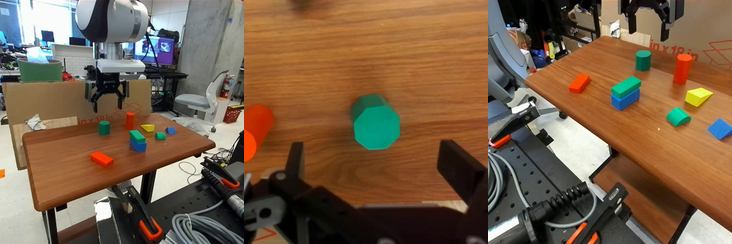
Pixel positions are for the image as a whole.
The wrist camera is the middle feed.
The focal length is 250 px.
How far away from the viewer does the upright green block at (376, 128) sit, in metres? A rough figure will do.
0.22
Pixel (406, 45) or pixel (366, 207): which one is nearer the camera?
pixel (366, 207)
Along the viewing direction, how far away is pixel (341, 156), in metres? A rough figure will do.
0.27
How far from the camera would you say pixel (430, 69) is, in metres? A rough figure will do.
0.25
